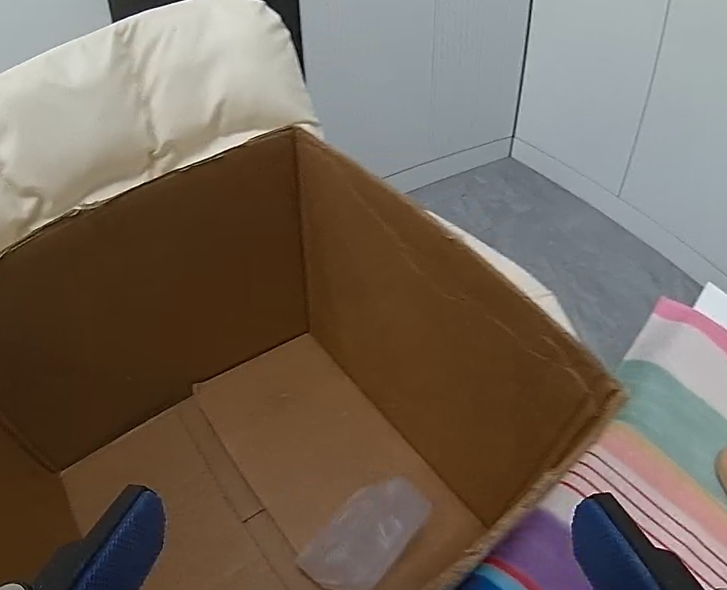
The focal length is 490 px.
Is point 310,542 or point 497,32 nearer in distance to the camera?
point 310,542

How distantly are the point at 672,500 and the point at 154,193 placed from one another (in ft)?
1.426

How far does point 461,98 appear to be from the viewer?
1.313 meters

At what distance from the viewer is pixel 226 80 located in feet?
1.513

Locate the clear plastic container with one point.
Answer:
[367,544]

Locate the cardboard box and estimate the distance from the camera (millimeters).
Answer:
(172, 281), 339 millimeters

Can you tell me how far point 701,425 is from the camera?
347mm

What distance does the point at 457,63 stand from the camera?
1225 mm

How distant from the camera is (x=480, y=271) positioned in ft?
0.783

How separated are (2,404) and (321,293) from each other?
0.904 feet

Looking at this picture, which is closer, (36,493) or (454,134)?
(36,493)

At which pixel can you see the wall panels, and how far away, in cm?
[682, 50], 90.4 cm

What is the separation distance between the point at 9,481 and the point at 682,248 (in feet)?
4.807

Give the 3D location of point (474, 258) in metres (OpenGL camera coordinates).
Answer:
(0.054, 0.019, -0.237)

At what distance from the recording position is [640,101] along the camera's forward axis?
108.2 cm

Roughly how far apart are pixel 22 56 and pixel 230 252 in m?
0.684

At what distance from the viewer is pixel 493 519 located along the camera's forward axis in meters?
0.325

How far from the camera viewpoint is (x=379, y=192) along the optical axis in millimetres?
283

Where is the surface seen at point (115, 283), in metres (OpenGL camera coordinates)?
(-0.169, 0.011, -0.308)

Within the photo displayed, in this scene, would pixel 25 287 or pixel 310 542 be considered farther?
pixel 310 542
